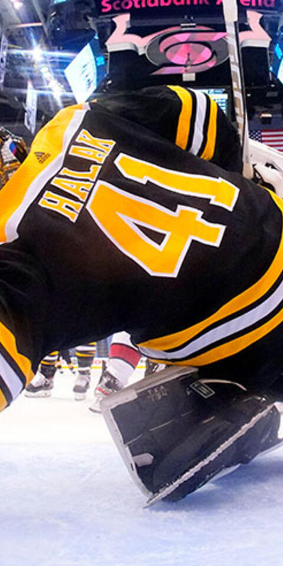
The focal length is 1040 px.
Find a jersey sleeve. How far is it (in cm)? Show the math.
Pixel: (181, 121)
Edges: (98, 95), (239, 148)
Size in pixels = sqrt((239 - 98)^2 + (148 - 95)^2) = 151 px
Actual size ≈ 43.4 cm
Distance from the camera = focal length * actual size / size in pixels = 1040 * 43.4 / 151 = 298.9 cm
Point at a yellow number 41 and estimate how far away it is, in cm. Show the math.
Pixel: (157, 218)
Edges: (89, 212), (230, 210)
Size in pixels = sqrt((230 - 89)^2 + (212 - 210)^2) = 141 px
Actual size ≈ 36.9 cm
Distance from the camera = focal length * actual size / size in pixels = 1040 * 36.9 / 141 = 272.2 cm
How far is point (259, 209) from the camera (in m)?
2.864
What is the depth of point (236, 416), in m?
2.816
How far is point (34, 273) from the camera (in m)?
2.548
